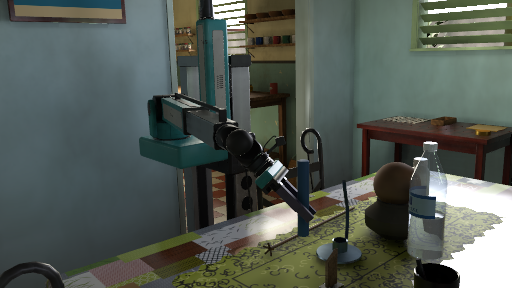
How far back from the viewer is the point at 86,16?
2.422 meters

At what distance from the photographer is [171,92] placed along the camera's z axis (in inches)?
111.91

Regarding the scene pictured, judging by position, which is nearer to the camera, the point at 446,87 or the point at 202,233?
the point at 202,233

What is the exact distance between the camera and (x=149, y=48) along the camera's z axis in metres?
2.705

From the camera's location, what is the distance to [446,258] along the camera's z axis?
3.900 feet

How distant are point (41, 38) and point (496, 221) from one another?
2.201 meters

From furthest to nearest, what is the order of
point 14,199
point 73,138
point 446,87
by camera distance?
1. point 446,87
2. point 73,138
3. point 14,199

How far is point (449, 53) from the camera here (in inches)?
131.23

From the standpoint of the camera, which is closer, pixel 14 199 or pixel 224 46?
pixel 224 46

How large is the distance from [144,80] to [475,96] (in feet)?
7.553

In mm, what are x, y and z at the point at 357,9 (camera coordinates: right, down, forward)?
(872, -1155, 3882)

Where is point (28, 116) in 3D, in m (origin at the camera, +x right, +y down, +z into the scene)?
(-1.168, -0.141, 2.320)

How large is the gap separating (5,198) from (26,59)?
2.342 feet

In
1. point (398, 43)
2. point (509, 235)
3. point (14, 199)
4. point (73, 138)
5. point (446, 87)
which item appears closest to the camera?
point (509, 235)

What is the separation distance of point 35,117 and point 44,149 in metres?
0.175

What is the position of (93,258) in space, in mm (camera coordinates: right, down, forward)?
(-954, 672, 2653)

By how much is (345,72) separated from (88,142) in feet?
7.528

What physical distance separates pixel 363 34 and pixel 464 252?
294.4 cm

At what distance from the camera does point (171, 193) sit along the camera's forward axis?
2.942 m

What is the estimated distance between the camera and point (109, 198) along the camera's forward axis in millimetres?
2668

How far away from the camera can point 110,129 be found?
261.5cm

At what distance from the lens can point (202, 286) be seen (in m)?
1.079

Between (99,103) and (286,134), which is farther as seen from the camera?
(286,134)
